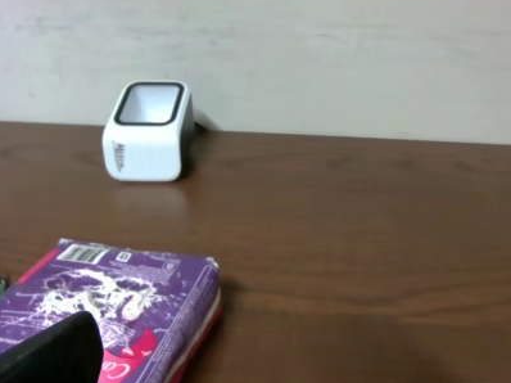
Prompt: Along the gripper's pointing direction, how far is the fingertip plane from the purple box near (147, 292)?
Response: Approximately 5.2 in.

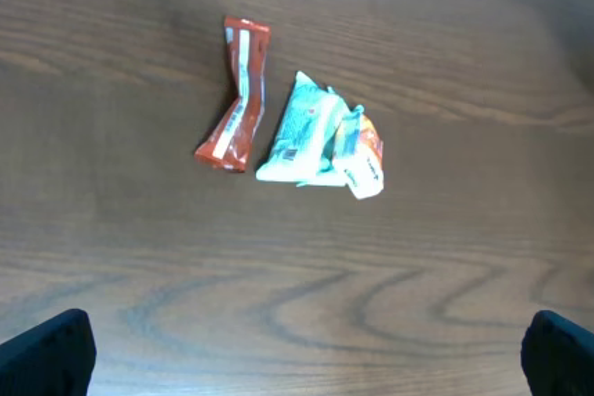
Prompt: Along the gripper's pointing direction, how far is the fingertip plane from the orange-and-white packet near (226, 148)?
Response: Approximately 12.7 in.

